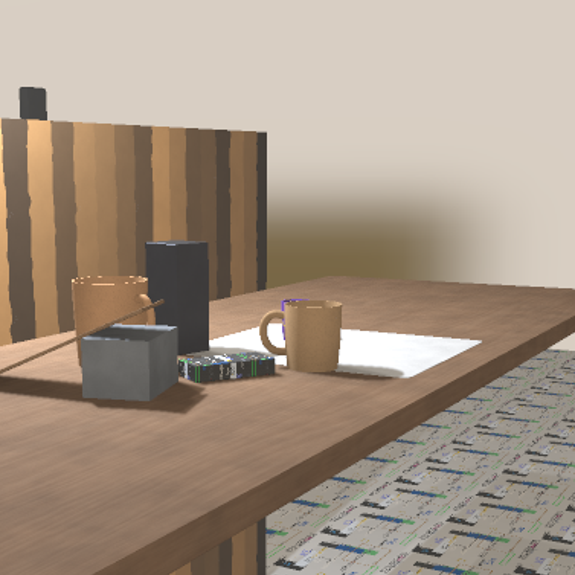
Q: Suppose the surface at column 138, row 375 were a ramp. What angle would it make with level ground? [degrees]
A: around 90 deg
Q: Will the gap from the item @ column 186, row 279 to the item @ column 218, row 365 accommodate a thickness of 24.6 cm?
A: no
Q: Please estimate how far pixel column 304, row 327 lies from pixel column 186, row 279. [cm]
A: around 19.6 cm
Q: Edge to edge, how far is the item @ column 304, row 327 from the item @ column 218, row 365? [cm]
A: around 1.3 cm
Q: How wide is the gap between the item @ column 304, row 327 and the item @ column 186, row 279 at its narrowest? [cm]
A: around 12.1 cm
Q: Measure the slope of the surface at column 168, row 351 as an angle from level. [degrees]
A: around 90 deg
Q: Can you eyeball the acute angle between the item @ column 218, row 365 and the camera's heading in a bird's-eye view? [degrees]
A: around 59 deg
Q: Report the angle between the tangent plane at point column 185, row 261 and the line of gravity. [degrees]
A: around 0 deg
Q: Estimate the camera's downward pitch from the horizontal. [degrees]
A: around 7 deg
